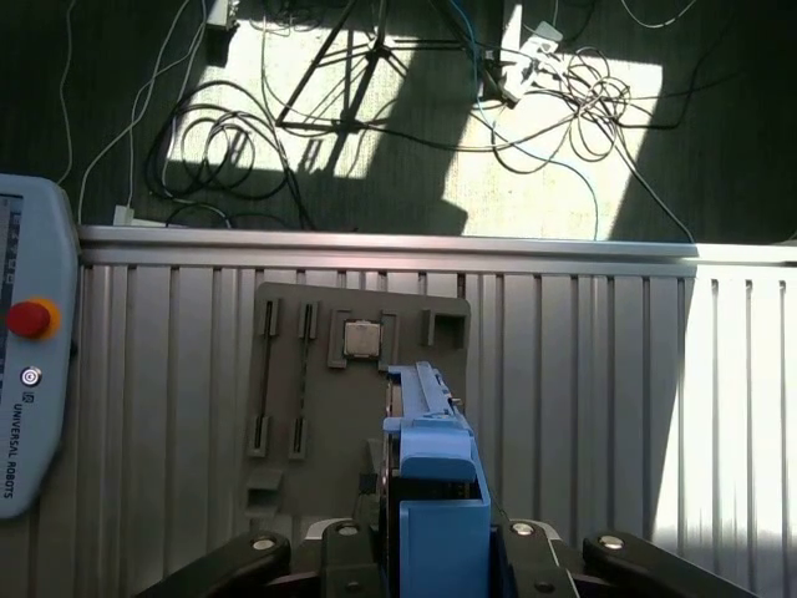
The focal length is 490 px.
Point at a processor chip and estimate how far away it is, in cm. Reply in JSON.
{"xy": [364, 336], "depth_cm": 46.6}
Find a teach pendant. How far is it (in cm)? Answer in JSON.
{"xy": [30, 374], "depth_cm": 42.0}
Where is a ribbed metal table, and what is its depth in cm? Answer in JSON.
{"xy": [585, 374], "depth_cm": 51.0}
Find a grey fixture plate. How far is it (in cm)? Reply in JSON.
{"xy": [289, 360], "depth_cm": 46.6}
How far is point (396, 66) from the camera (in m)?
1.36
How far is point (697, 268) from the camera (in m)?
0.53
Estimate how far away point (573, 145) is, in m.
1.42
